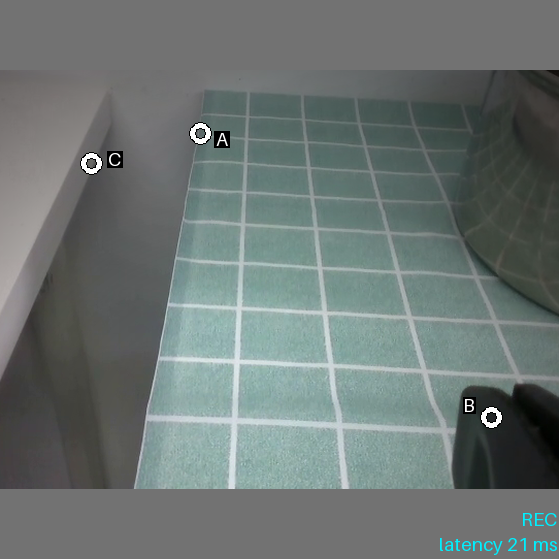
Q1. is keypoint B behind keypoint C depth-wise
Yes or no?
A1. no

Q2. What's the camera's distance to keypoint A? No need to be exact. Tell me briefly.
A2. About 514mm.

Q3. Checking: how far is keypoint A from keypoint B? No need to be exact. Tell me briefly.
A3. It comes to 451mm.

